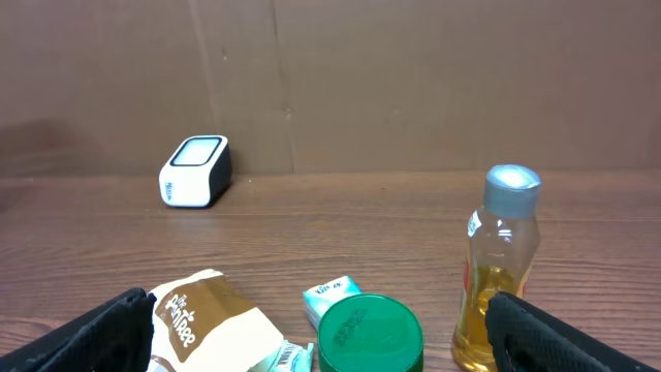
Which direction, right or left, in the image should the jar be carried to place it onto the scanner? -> Left
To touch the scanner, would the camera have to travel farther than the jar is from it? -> Yes
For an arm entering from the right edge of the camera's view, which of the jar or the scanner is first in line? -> The jar
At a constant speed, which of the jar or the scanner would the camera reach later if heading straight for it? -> The scanner
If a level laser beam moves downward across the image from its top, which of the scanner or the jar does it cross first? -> The scanner
